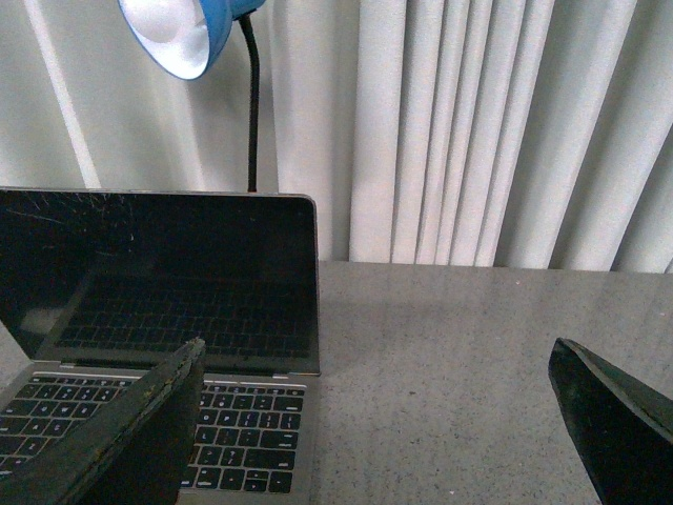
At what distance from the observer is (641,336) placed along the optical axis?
1.631 feet

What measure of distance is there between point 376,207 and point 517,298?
0.739 feet

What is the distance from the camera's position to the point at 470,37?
454 mm

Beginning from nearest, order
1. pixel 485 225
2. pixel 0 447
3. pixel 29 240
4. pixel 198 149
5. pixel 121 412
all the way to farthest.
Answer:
pixel 121 412 → pixel 29 240 → pixel 0 447 → pixel 198 149 → pixel 485 225

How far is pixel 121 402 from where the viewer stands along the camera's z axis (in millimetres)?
74

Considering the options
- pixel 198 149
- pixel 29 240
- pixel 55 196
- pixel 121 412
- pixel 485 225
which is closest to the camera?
pixel 121 412

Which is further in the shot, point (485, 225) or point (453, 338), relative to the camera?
point (485, 225)

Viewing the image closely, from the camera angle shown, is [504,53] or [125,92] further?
[125,92]

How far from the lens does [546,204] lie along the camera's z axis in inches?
22.61

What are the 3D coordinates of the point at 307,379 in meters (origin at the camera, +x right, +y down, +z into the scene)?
(-0.030, 0.124, 0.426)

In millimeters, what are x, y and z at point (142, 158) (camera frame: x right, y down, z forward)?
(-281, -143, 599)

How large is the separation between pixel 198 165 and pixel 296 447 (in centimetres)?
37.7

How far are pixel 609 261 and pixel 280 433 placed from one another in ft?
1.783

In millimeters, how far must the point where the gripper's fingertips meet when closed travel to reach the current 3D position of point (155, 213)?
253

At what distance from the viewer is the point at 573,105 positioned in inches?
19.65

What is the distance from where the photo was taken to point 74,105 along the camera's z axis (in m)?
0.515

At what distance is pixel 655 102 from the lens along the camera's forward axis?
1.589ft

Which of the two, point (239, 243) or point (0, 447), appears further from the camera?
point (0, 447)

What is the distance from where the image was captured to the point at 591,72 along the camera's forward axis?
1.546ft

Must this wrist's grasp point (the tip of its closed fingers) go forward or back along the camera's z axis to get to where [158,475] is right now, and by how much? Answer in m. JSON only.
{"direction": "back", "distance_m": 0.022}

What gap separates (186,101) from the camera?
506 mm

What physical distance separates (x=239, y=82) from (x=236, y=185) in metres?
0.138

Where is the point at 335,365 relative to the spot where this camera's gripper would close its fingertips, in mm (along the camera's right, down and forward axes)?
(-9, 94, 349)

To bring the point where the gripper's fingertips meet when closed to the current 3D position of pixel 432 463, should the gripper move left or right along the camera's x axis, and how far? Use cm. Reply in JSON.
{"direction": "right", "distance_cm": 7.3}

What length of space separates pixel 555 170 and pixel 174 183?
1.792 feet

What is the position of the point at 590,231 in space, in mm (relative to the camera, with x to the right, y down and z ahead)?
(365, -37, 599)

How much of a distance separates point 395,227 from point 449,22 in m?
0.263
